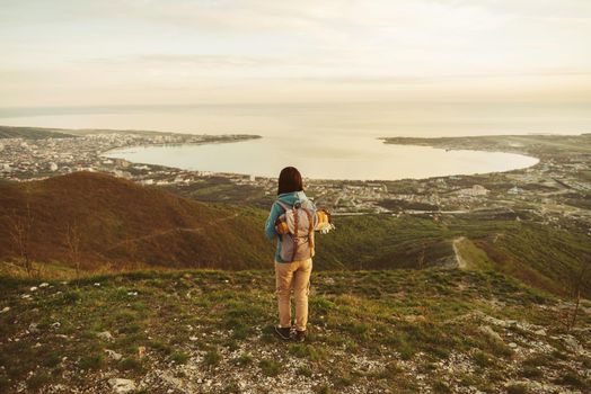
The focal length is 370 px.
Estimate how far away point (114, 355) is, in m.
7.832
